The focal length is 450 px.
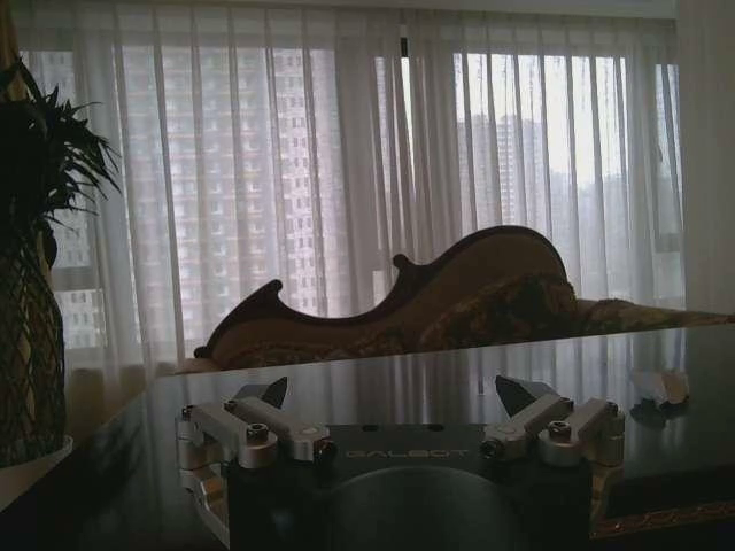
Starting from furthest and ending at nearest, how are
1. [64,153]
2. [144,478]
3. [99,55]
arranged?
[99,55]
[64,153]
[144,478]

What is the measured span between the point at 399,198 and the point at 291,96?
0.81m

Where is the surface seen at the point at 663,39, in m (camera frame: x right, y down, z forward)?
(1.888, -1.544, 2.869)

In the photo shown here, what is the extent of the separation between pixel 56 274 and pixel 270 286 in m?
1.27

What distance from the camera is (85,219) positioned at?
232.0 centimetres

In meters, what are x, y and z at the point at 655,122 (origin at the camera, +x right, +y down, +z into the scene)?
(1.846, -1.019, 2.882)

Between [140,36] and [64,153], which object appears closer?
[64,153]

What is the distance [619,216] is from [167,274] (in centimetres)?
272.3

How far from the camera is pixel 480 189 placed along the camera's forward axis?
2680 mm

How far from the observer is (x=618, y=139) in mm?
2835

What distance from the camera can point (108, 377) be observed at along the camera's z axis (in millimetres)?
2354

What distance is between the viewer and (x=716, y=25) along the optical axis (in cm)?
211.4

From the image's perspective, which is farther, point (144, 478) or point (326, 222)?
point (326, 222)

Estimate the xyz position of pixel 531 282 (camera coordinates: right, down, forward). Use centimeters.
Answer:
(65.1, 1.0, 180.7)

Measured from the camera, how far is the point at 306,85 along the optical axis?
2464mm

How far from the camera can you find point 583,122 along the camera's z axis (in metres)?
2.79

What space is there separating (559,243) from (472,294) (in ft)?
3.99

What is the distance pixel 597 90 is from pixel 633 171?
0.56 m

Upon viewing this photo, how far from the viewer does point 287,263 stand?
247.3 cm

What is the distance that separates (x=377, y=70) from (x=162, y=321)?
1.82 meters

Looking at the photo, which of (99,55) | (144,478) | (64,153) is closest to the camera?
(144,478)

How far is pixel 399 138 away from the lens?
257.5 cm
